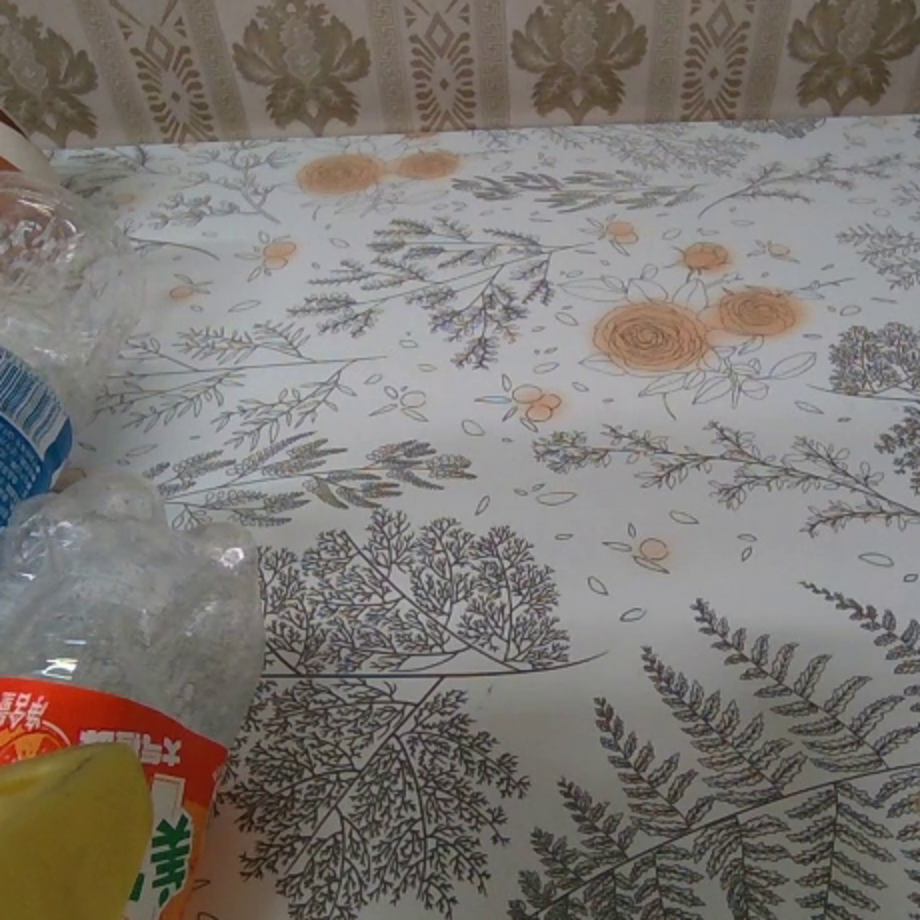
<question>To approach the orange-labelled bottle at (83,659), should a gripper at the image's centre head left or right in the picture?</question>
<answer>left</answer>
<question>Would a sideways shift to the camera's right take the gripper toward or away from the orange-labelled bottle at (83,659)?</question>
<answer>away from</answer>
